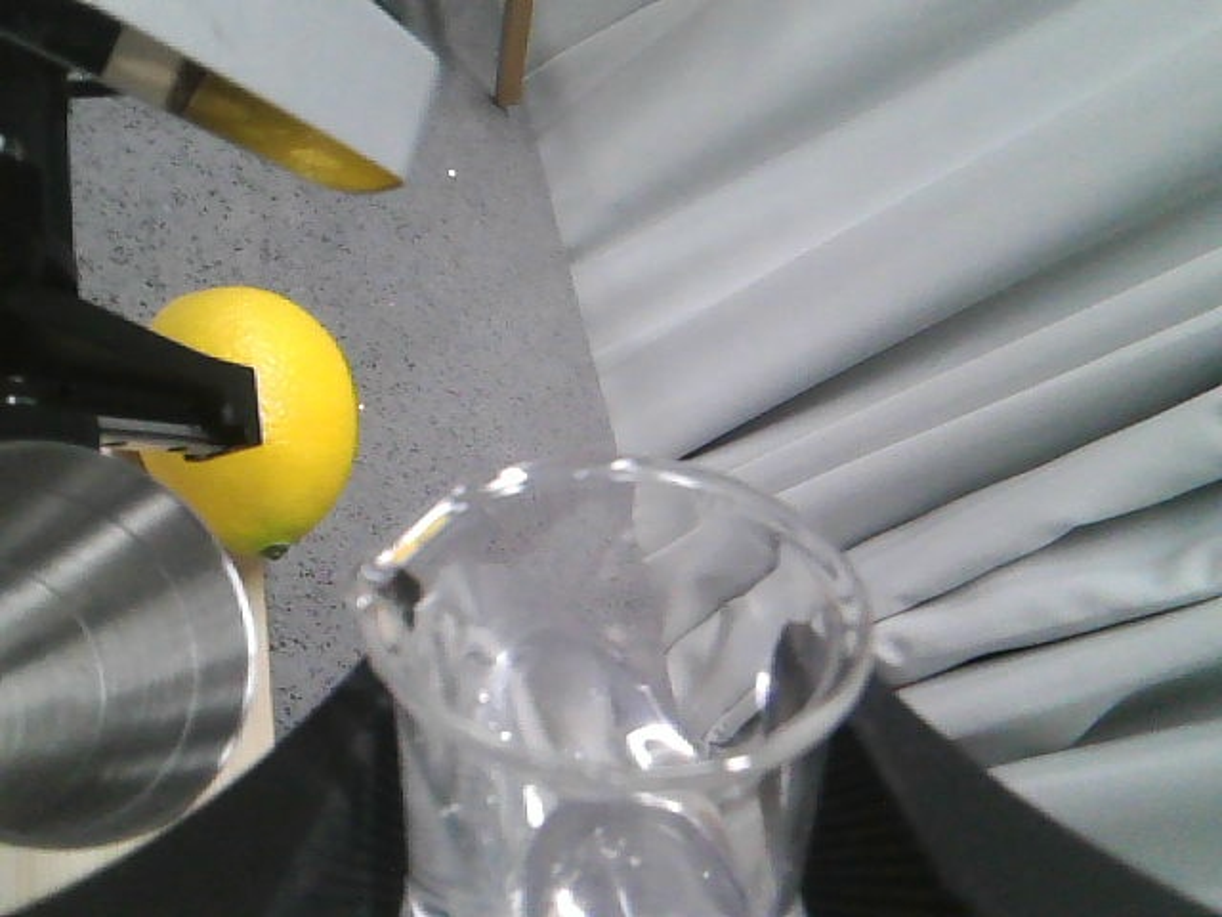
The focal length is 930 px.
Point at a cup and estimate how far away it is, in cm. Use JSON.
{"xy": [621, 648], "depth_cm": 12.3}
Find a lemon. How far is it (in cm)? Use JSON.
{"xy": [260, 495], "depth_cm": 27.5}
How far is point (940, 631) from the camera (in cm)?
51.3
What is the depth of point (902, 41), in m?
0.65
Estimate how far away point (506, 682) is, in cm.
12.1
